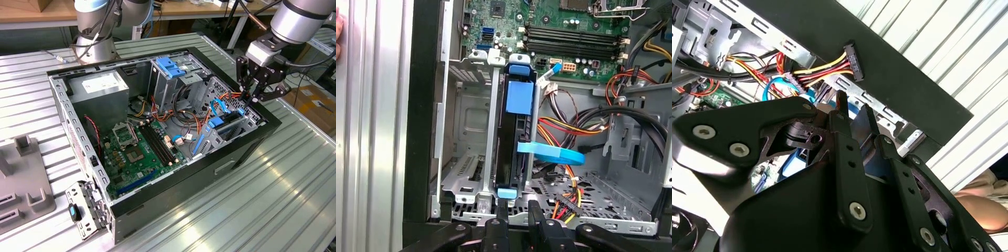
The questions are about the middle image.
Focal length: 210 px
**Question:** Is the point at (606,197) located more distant from the camera compared to the point at (431,72)? Answer yes or no.
**Answer:** Yes

**Question:** Between the blue ribbon at (551,154) and the point at (363,21), which is nearer the lens?
**Answer:** The blue ribbon at (551,154)

**Question:** What's the camera depth reading for the point at (594,168)?
**Answer:** 34.0 cm

